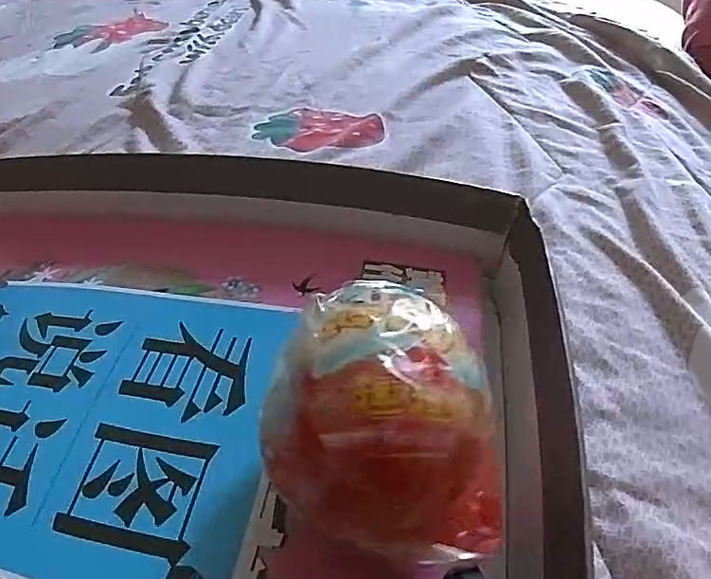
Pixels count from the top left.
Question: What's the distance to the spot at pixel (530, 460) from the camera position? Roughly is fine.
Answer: Depth: 14cm.

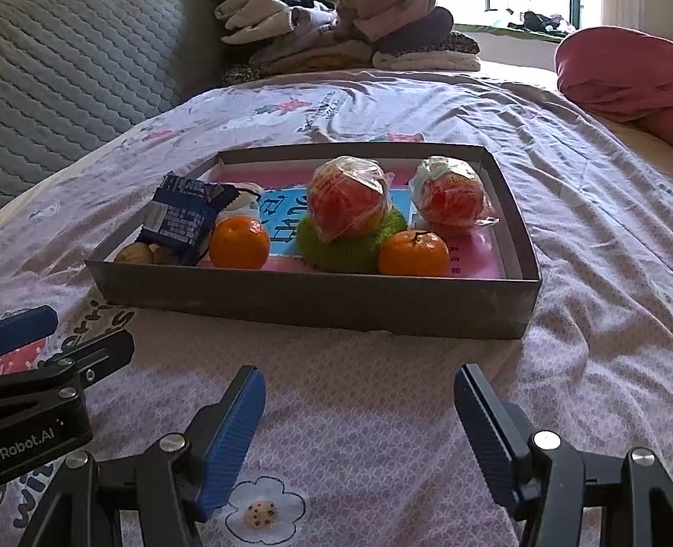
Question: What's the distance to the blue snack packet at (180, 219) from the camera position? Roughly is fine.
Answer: Depth: 23cm.

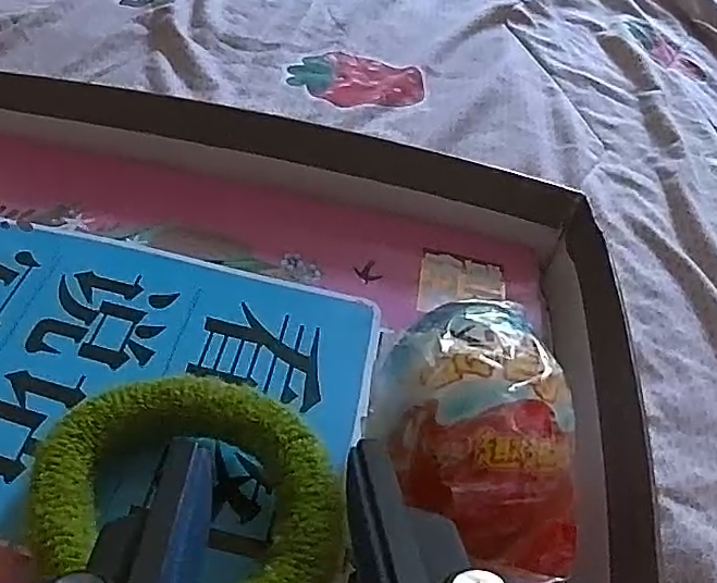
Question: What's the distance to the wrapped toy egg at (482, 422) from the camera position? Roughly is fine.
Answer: Depth: 14cm.

